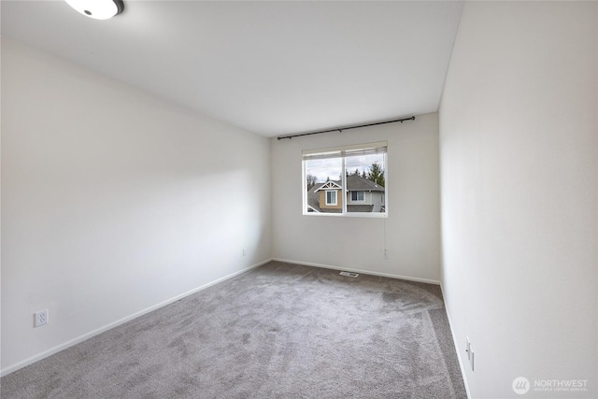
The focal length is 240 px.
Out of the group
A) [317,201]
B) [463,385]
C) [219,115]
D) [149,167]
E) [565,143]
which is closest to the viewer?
[565,143]

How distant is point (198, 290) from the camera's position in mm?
3191

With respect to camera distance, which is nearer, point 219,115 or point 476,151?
point 476,151

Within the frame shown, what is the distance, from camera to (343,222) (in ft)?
13.1

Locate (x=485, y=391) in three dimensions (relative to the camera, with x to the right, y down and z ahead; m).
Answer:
(0.88, 0.91, 1.13)

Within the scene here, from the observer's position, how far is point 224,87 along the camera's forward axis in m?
2.51

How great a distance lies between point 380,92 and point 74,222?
3230mm

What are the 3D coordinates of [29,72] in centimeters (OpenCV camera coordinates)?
(-208, -98, 183)

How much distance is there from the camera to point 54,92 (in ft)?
6.46

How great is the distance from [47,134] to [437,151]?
417 cm

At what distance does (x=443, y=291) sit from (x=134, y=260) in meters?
3.54

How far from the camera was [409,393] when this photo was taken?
152 cm

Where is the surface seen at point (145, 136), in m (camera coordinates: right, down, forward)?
(-1.69, -0.69, 2.62)

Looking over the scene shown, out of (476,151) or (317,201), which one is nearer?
(476,151)

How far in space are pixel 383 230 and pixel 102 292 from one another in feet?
11.5

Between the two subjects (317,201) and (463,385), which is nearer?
(463,385)

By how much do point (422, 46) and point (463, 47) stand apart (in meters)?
0.45

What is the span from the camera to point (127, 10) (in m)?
1.50

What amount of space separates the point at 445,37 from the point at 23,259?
3552 millimetres

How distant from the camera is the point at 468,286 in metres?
1.47

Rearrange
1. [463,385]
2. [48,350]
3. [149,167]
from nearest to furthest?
[463,385] < [48,350] < [149,167]

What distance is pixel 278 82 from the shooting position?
2406mm

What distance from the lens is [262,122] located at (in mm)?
3676
